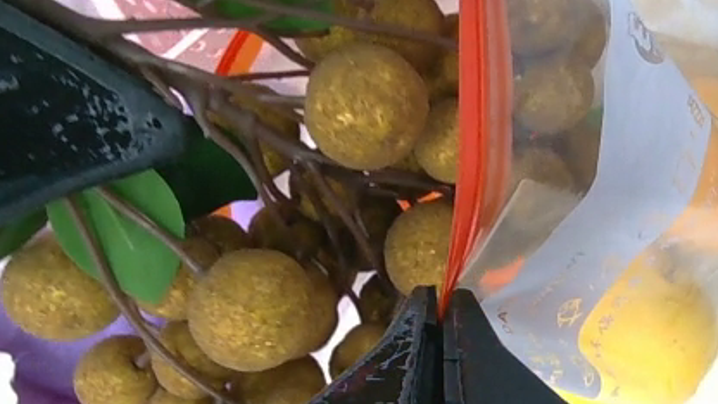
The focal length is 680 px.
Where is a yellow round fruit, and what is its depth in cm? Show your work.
Position in the image: (50, 299)
Opposite edges: (13, 258), (88, 336)
Apparent size = √((88 - 13)² + (336 - 258)²) = 108 px
Real size ≈ 2.4 cm
Distance = focal length · real size / apparent size = 680 · 2.4 / 108 = 15.1 cm
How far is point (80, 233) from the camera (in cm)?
14.5
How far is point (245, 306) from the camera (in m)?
0.144
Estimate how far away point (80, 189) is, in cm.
13.3
